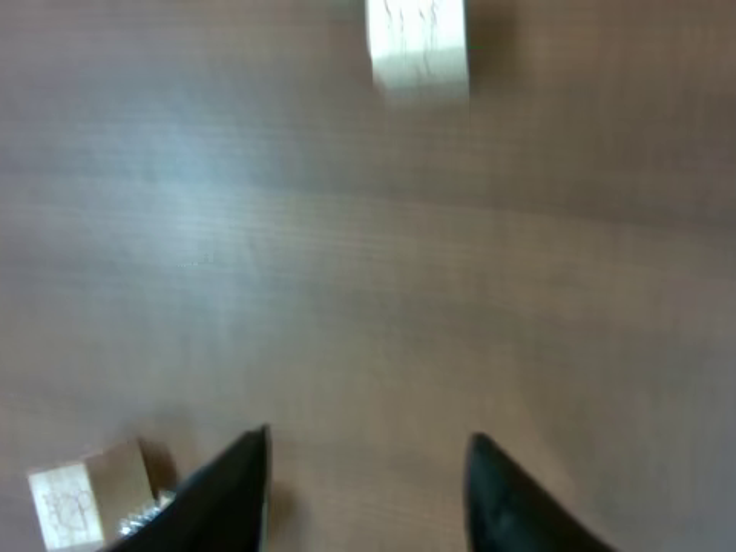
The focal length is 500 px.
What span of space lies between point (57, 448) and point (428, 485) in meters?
0.169

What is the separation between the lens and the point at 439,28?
15.4cm

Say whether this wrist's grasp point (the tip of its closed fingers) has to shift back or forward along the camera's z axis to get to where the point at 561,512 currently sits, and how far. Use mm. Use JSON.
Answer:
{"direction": "back", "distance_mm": 31}

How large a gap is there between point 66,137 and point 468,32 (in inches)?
7.06

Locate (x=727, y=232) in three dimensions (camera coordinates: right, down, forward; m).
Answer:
(0.118, -0.014, 0.161)

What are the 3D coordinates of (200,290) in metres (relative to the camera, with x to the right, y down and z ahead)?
(-0.070, 0.006, 0.207)

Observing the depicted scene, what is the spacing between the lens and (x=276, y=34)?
7.77 inches

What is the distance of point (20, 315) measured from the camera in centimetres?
22.9

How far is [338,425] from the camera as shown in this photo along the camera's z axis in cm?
19.4

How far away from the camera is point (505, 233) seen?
178 mm

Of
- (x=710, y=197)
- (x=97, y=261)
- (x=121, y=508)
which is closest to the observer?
(x=710, y=197)

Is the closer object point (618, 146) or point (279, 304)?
point (618, 146)

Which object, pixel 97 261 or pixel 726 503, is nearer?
pixel 726 503

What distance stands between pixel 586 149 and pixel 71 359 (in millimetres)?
231

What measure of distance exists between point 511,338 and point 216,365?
0.387 ft

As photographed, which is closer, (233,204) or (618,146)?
(618,146)

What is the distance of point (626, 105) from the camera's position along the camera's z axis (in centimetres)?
16.8

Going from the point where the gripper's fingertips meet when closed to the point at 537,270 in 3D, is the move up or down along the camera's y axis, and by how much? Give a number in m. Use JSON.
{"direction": "up", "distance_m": 0.036}

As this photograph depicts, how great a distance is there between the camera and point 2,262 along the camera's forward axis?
0.232 m

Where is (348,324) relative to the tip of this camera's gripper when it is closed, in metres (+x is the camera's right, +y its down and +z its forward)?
(-0.007, -0.016, 0.097)

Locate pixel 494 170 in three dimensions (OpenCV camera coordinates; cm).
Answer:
(4.5, -3.8, 17.8)

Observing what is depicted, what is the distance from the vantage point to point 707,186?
162 mm

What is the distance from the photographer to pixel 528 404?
0.177m

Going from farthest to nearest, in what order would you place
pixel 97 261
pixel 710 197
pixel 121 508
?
pixel 97 261 → pixel 121 508 → pixel 710 197

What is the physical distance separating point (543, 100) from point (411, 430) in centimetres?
12.9

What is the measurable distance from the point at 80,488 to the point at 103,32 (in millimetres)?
190

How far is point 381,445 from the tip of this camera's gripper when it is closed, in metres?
0.100
